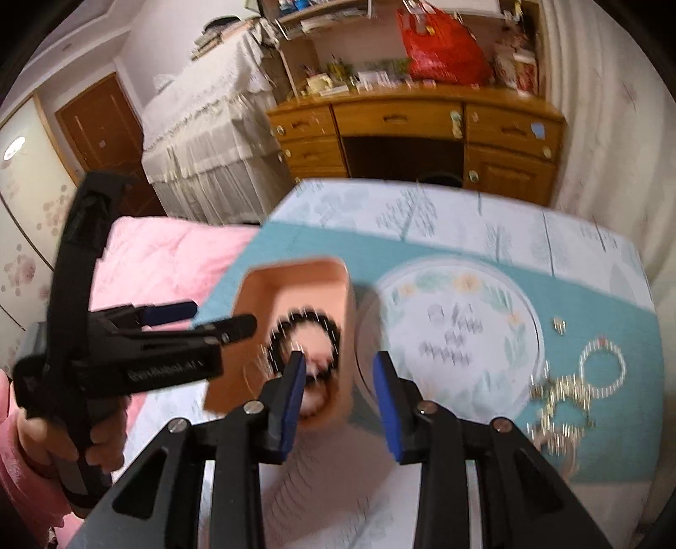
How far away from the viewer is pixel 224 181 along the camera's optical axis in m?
1.301

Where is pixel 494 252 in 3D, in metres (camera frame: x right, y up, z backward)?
(0.196, 0.048, -0.281)

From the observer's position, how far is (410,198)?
380 millimetres

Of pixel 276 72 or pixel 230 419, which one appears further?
pixel 276 72

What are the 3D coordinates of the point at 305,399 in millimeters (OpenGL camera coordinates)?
(-32, -103, -229)

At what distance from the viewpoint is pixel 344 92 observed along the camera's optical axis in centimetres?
80.4

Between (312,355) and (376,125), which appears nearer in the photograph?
(312,355)

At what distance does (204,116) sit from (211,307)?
131.3 centimetres

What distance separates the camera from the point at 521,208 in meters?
0.315

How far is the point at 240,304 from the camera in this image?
27.7cm

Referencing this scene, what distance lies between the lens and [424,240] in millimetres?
320

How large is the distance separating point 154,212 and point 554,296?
3714 mm

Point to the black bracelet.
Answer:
(304, 333)

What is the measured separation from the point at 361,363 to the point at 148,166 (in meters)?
2.386

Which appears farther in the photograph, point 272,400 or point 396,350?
point 396,350

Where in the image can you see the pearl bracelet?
(602, 365)

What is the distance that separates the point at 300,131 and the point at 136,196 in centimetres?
276.8

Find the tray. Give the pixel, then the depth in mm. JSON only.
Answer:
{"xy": [258, 291], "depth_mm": 310}

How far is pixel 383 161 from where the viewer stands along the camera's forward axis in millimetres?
1146

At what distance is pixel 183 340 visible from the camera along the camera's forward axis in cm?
12.3
